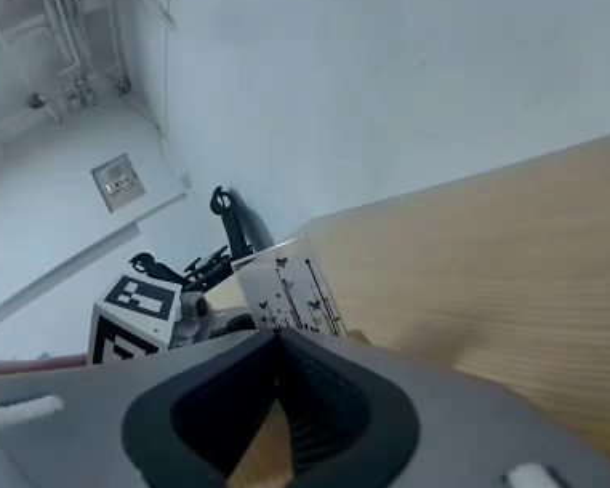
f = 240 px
Pixel column 146, row 268 further away than pixel column 119, row 220?
no
How much distance separates the camera from pixel column 212, row 285?
1.35 meters
Which is at a greater distance from the camera, pixel column 364, row 55 or pixel column 232, row 100?
pixel column 232, row 100
Quick sanity check: pixel column 116, row 124 more than 4.2 meters out from the camera?
no
